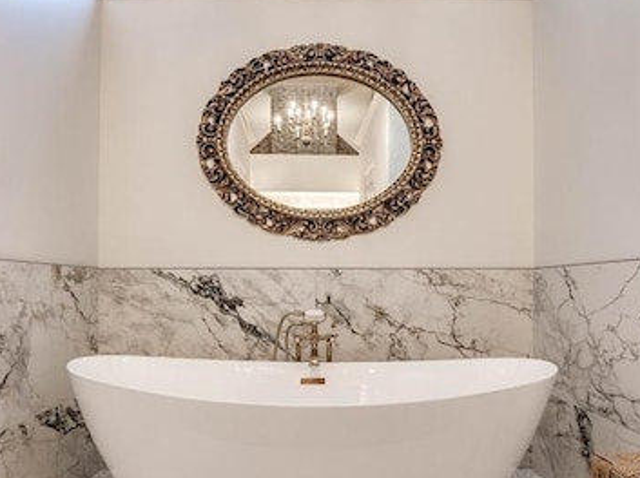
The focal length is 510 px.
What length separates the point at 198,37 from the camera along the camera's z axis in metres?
2.29

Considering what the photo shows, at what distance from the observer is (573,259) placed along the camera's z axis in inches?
71.9

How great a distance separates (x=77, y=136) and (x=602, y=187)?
1.89m

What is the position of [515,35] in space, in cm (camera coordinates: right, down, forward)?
(84, -87, 231)

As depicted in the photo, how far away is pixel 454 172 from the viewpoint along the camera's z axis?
222cm

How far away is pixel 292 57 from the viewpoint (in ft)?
7.37

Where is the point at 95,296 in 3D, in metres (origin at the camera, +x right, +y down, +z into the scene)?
(-0.94, 0.25, 2.09)

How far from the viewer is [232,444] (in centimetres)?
120

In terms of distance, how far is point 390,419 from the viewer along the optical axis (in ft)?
3.90

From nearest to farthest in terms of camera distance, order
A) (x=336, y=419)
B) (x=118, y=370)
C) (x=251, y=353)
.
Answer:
(x=336, y=419), (x=118, y=370), (x=251, y=353)

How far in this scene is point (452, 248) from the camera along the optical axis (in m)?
2.18

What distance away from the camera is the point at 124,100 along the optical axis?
2244mm

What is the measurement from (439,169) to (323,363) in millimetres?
972

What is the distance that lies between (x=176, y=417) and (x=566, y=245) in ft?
4.92

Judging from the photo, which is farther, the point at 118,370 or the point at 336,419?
the point at 118,370

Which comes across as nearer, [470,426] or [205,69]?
[470,426]

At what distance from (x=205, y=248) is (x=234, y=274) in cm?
17

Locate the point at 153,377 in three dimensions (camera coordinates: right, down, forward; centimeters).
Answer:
(-59, 49, 173)

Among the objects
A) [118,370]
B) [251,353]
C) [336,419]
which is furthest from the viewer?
[251,353]

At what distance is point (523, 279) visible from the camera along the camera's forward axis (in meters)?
2.15

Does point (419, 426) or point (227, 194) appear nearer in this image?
point (419, 426)

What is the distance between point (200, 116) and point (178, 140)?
0.14 m

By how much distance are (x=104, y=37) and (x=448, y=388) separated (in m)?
2.04
